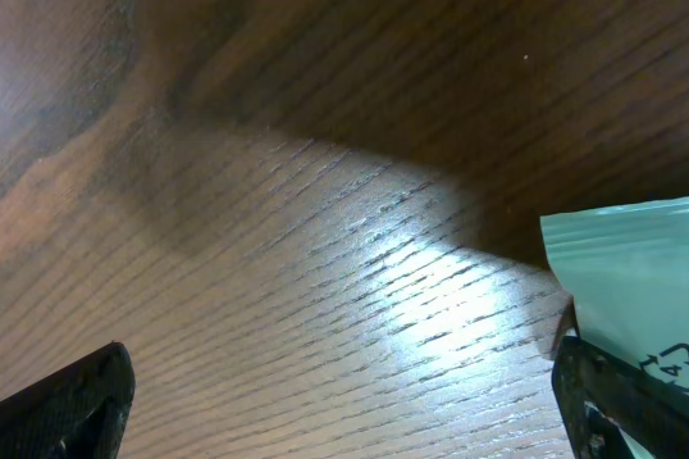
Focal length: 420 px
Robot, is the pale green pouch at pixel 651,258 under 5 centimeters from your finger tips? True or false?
False
